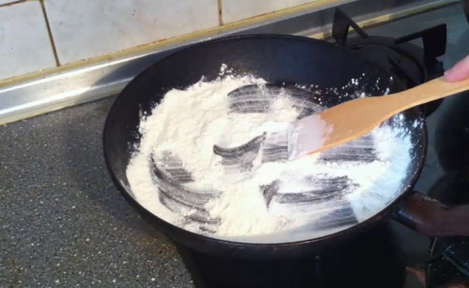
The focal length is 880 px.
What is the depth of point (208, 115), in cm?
83.2
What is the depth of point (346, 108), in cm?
77.0
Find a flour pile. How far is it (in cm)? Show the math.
Location: (251, 170)
Edge pixels: (134, 153), (401, 188)
Size in pixels = sqrt((401 - 134)^2 + (188 - 153)^2) = 269 px
Real size ≈ 23.8 cm
Distance from the camera = focal length * real size / size in pixels = 880 * 23.8 / 269 = 77.9 cm
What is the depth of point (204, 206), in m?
0.751
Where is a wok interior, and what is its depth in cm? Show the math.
Location: (254, 63)
Edge pixels: (116, 100), (389, 75)
Size in pixels = sqrt((389 - 116)^2 + (100 - 75)^2) = 274 px
Real size ≈ 26.1 cm
Distance from the camera = focal length * real size / size in pixels = 880 * 26.1 / 274 = 83.8 cm
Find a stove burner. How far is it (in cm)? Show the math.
Location: (398, 52)
Edge pixels: (332, 26), (443, 71)
Size in pixels = sqrt((443 - 332)^2 + (71 - 26)^2) = 120 px
Real size ≈ 12.0 cm
Distance from the camera = focal length * real size / size in pixels = 880 * 12.0 / 120 = 88.0 cm
